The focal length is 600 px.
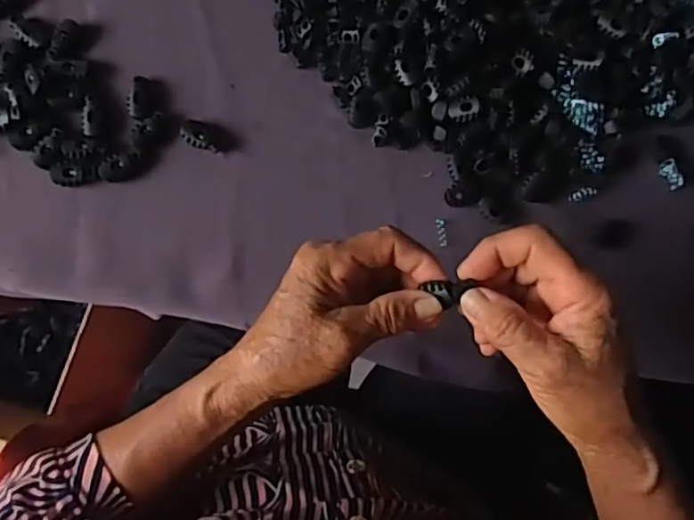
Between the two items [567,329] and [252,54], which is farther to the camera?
[252,54]

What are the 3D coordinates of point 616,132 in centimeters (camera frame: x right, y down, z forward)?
(19.1, -9.1, 42.5)

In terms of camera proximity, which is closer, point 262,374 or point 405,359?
point 262,374

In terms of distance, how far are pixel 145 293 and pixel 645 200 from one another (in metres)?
0.359

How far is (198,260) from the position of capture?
1.338 ft

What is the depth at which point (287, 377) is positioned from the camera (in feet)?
0.970

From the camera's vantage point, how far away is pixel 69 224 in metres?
0.398

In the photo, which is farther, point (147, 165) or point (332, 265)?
point (147, 165)

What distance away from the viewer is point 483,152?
0.415 m

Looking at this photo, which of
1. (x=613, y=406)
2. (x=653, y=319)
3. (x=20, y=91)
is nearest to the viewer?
(x=613, y=406)

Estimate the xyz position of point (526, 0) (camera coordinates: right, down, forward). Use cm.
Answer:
(12.3, -17.9, 41.4)

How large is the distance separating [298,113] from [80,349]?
0.474 meters

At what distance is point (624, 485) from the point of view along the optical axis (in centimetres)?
30.1

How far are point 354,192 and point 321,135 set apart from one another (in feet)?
0.149

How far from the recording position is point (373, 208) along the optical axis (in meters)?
0.420

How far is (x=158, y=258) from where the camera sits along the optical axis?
405mm

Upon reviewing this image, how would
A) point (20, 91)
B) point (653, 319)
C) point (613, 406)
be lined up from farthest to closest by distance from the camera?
point (653, 319) > point (20, 91) > point (613, 406)

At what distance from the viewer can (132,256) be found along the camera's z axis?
40.3 cm

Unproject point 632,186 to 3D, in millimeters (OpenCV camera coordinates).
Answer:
(207, -53, 436)

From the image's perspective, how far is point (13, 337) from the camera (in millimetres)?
867

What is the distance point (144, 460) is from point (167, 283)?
129 mm

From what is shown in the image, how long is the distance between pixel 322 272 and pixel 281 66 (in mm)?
190

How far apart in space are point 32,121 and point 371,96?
22.6cm
